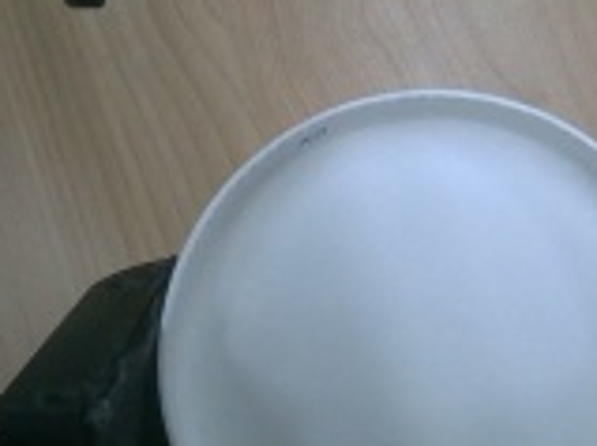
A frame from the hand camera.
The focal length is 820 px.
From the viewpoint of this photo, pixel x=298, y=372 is 7.9 cm away.
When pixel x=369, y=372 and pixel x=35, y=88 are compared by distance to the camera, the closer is pixel x=369, y=372.
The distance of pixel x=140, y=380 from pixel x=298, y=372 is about 1.5 cm.
